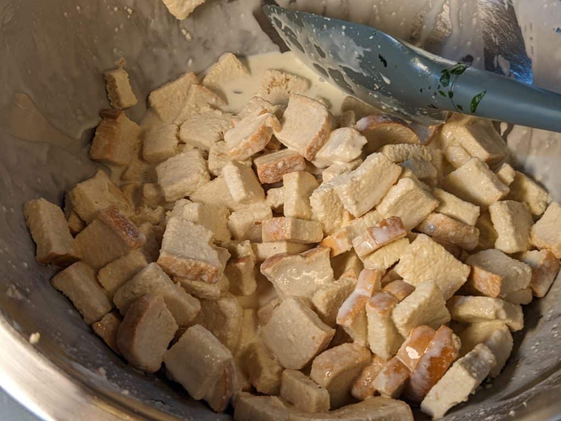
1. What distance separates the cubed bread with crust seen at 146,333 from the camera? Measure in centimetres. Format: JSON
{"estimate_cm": 31.4}
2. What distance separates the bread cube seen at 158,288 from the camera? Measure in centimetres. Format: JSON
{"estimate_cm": 32.6}
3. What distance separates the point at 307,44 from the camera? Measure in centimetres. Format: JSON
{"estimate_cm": 40.1}
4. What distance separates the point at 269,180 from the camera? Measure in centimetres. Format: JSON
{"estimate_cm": 37.4}
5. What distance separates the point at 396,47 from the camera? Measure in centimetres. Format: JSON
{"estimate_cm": 36.4}
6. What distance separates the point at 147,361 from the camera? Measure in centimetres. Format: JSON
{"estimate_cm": 31.4}
